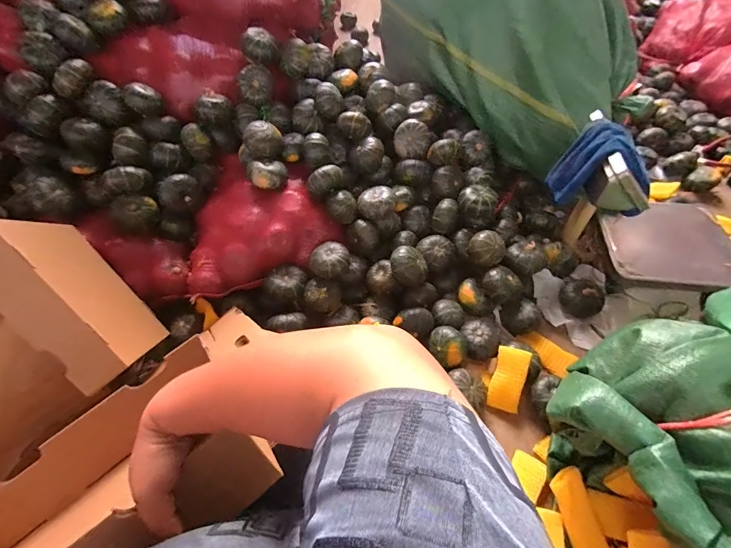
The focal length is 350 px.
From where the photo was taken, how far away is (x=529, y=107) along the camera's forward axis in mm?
975

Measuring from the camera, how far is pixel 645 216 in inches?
45.79

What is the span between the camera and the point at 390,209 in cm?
93.4

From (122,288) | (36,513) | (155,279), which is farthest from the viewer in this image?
(122,288)

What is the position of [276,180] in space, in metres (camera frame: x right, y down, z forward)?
(-0.234, -0.247, 0.933)

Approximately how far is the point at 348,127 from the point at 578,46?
636mm

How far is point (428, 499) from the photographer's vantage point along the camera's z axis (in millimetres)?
136

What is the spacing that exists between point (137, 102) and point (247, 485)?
3.176 ft

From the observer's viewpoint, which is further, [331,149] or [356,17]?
[356,17]

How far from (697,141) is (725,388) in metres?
1.30

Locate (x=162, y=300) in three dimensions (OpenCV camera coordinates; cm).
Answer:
(-51.9, 6.7, 90.4)

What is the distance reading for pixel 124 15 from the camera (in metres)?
0.94

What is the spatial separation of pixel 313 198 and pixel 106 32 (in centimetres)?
68.8

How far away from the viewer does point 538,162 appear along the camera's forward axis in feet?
3.30

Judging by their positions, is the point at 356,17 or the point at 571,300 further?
the point at 356,17

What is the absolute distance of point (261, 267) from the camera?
917 millimetres

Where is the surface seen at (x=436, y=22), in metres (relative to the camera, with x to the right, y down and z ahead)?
(0.207, -0.734, 1.036)

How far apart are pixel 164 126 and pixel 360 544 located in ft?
3.58

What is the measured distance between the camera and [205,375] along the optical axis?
0.966ft

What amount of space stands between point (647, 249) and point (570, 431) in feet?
2.76

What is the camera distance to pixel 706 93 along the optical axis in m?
1.54

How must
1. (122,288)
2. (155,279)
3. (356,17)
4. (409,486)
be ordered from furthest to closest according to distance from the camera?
(356,17) → (122,288) → (155,279) → (409,486)

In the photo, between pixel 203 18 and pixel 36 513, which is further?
pixel 203 18
